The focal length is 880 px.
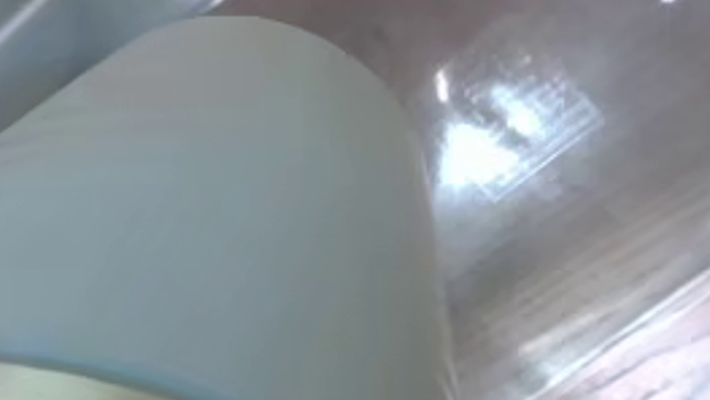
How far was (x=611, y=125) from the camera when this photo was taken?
9.94 inches

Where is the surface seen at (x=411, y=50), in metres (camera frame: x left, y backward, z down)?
(-0.017, -0.256, -0.044)

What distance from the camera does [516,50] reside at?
9.87 inches

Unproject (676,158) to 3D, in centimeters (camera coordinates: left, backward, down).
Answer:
(-9.6, -25.2, -1.2)

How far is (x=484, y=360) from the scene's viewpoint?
27.7 cm

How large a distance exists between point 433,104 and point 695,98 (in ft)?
0.252

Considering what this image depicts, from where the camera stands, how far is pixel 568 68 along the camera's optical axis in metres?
0.250

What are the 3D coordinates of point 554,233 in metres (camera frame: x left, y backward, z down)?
(-0.061, -0.263, 0.010)

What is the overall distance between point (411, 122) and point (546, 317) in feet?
0.242

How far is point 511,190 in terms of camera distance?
26.2 cm

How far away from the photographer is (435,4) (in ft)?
0.824

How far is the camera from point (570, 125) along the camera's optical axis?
0.254 m

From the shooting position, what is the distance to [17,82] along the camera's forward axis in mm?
276

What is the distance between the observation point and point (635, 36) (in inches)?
9.65

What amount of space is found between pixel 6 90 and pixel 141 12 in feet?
0.164
